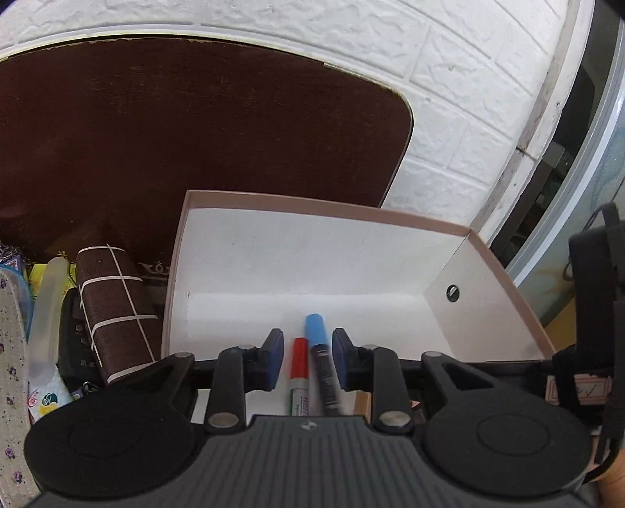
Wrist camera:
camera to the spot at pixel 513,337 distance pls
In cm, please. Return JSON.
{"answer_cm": 23.4}

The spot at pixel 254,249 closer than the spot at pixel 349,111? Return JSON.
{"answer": false}

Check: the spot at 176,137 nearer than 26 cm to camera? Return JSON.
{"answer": true}

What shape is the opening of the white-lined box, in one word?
Rectangular

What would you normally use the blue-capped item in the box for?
It looks like a marker pen, normally used for writing or drawing.

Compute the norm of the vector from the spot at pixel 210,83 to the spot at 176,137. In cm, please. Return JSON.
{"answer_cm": 4.8}

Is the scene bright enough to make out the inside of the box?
Yes, the lighting is bright enough to see the inside of the box clearly.

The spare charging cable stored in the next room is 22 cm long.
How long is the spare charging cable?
The spare charging cable is 22 cm long.

